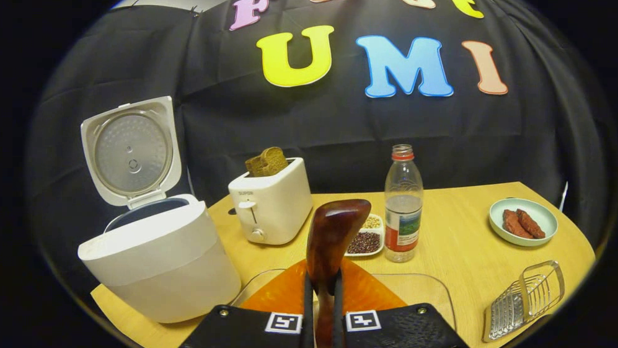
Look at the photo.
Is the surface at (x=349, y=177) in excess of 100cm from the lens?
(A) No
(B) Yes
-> A
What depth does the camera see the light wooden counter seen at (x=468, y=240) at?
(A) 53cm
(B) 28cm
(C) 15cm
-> B
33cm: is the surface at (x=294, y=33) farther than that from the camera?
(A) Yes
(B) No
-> A
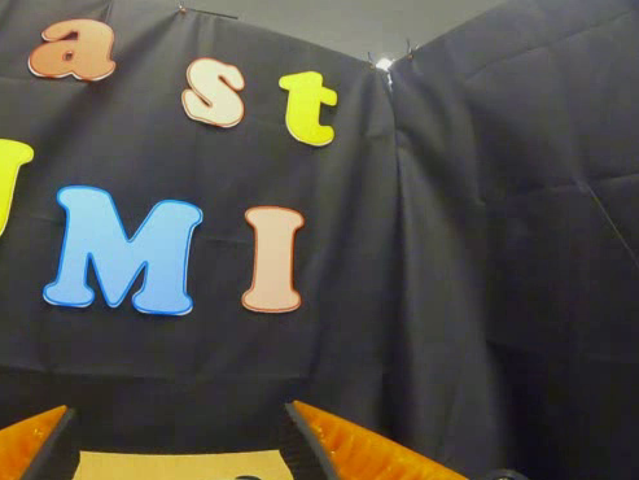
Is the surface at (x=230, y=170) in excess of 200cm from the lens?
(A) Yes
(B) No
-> B
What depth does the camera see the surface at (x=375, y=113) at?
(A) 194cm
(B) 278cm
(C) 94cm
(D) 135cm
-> D
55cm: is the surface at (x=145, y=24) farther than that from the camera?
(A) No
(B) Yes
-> B
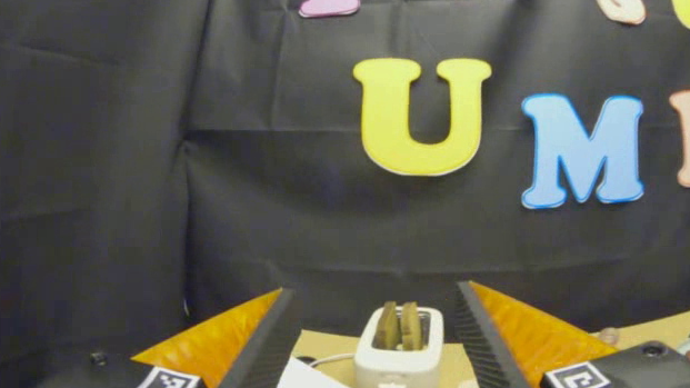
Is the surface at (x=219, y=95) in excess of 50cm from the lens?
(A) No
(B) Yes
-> B
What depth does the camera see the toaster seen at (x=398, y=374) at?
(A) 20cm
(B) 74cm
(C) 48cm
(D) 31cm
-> C
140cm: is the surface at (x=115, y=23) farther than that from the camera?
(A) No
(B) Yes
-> A
